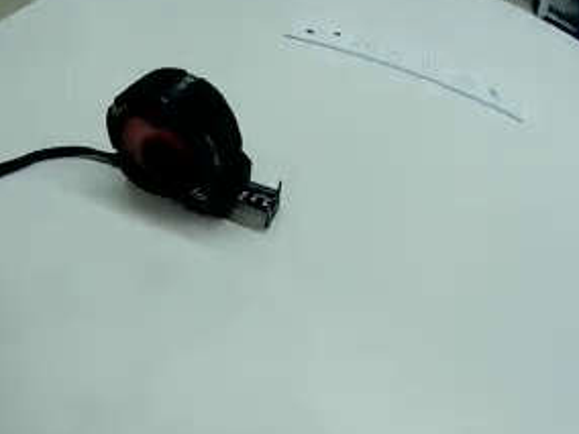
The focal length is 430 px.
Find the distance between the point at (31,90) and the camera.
382 mm from the camera.
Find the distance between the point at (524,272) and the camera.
295 mm from the camera.
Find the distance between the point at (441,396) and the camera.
224 mm from the camera.
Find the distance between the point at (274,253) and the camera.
272 mm from the camera.
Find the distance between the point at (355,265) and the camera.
275 mm from the camera.
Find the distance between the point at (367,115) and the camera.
391 mm from the camera.
